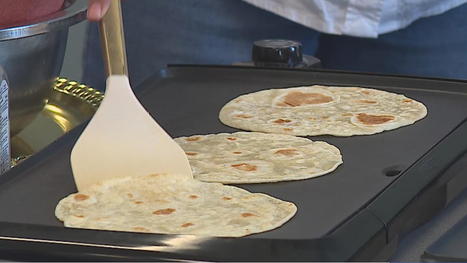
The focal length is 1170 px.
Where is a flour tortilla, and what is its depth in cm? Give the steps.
Location: (173, 208)
Edge pixels: (58, 204), (296, 211)
Span in pixels = √((296 - 58)² + (211 - 204)²) = 238 px
Physical span ≈ 17.8 cm
Distance from the camera = focal length × physical span / span in pixels = 1170 × 17.8 / 238 = 87.5 cm
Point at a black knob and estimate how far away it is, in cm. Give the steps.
Location: (277, 51)
Edge pixels: (252, 50), (301, 52)
Span in pixels = √((301 - 252)² + (52 - 50)²) = 49 px
Physical span ≈ 4.9 cm
Distance from the camera = focal length × physical span / span in pixels = 1170 × 4.9 / 49 = 117.0 cm
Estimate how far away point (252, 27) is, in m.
1.295
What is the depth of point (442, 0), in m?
1.240
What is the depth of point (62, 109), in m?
1.097
